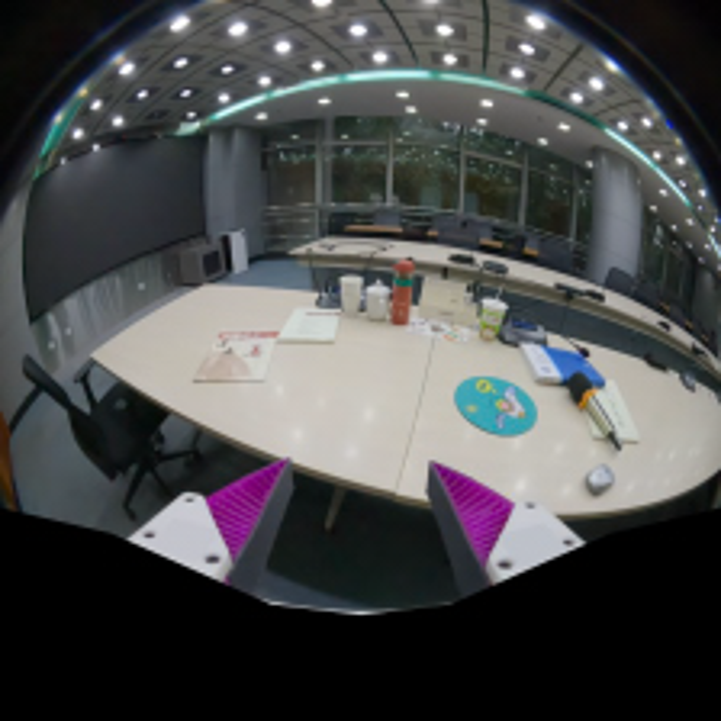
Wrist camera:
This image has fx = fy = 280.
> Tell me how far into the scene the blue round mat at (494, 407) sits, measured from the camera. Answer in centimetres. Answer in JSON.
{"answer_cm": 61.8}
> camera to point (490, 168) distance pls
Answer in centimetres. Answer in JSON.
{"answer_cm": 402.0}
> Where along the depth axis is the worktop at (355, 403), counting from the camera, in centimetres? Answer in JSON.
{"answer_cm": 63.0}
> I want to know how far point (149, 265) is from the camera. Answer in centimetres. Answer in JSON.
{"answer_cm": 310.1}
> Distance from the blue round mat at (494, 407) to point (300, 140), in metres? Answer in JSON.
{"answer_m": 5.883}
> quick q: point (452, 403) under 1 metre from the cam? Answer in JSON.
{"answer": true}
